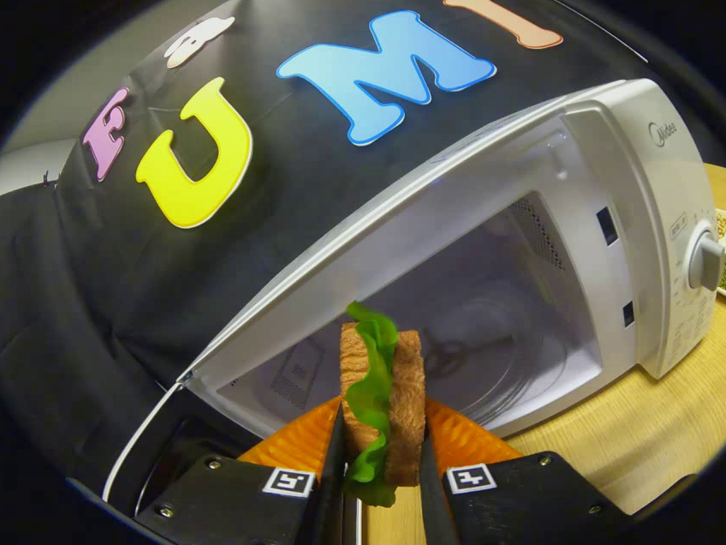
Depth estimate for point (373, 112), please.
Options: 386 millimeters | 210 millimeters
386 millimeters
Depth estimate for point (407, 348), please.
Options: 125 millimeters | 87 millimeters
125 millimeters
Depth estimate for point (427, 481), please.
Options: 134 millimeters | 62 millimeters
62 millimeters
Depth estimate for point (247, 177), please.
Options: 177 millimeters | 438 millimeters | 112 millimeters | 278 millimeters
438 millimeters
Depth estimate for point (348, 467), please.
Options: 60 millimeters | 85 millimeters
85 millimeters
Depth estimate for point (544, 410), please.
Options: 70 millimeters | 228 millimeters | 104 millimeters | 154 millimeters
154 millimeters
